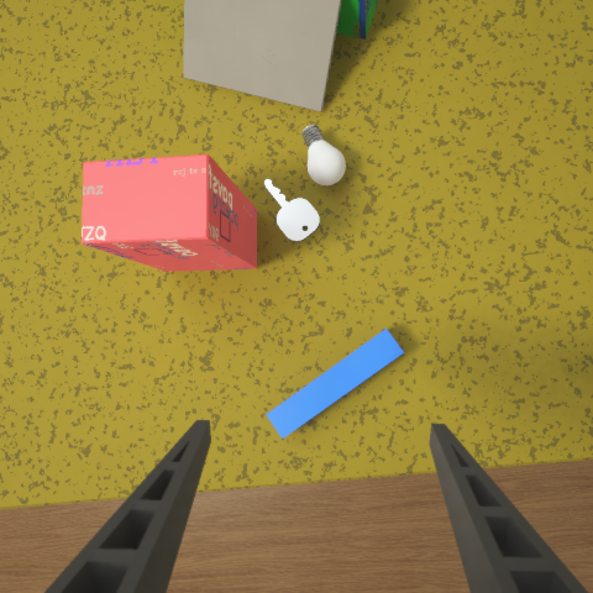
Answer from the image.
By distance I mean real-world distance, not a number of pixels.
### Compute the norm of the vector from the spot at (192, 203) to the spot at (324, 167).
4 inches.

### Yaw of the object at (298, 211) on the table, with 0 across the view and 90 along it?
52°.

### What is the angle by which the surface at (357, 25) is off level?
90°.

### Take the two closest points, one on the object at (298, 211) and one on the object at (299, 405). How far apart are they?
3 inches.

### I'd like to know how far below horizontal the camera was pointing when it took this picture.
80°.

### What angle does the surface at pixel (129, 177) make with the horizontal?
0°.

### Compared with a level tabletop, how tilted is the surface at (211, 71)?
37°.

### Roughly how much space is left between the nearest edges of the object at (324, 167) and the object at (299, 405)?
4 inches.

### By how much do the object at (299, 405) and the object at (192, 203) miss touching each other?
3 inches.

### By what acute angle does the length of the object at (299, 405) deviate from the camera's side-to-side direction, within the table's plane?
35°.

